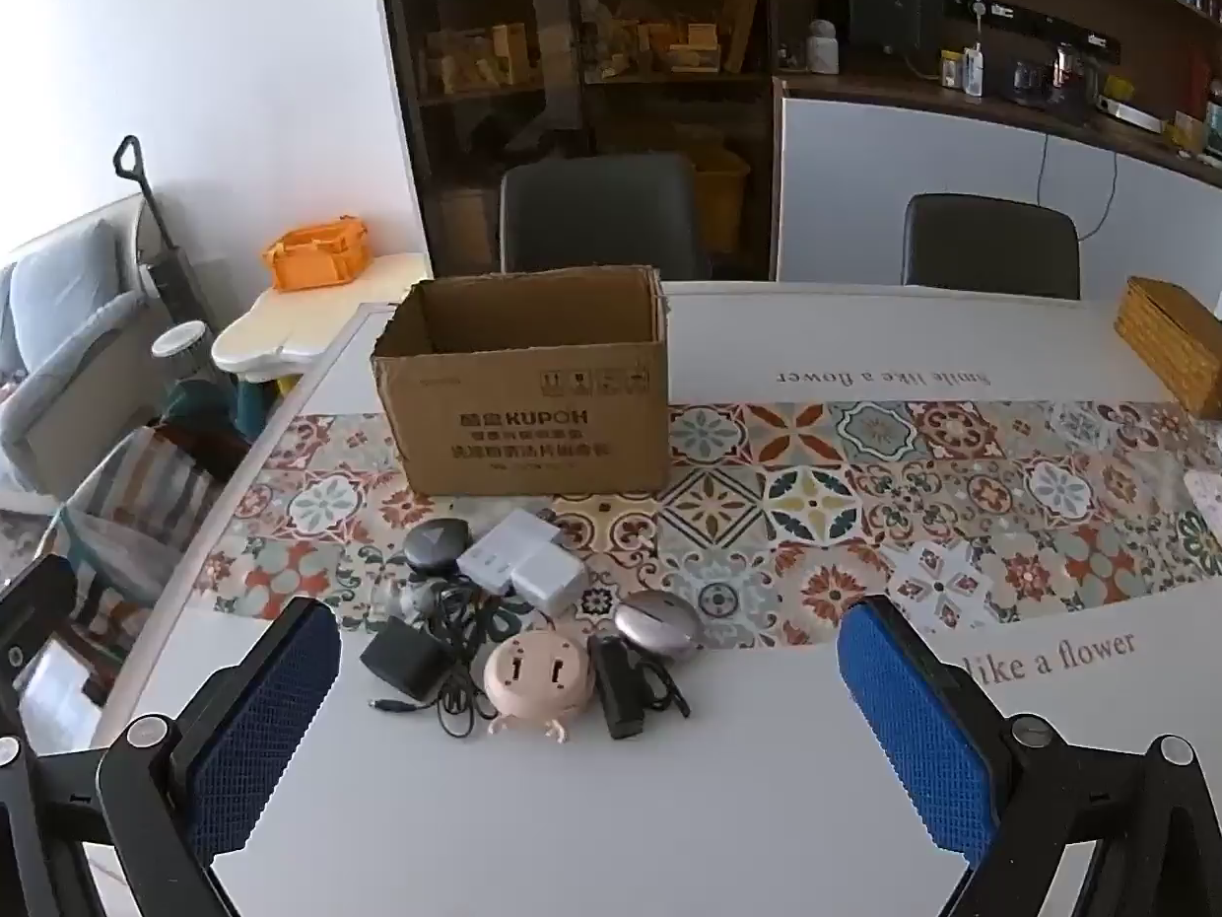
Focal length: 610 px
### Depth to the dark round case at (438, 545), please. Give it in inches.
Around 18.3 inches.

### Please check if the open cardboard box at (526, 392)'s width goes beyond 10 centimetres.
Yes.

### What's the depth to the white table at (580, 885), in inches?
Roughly 11.0 inches.

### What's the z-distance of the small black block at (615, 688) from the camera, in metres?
The depth is 0.357 metres.

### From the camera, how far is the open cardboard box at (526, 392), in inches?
18.3 inches from the camera.

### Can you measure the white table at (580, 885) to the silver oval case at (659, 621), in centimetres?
Roughly 18.3 centimetres in a straight line.

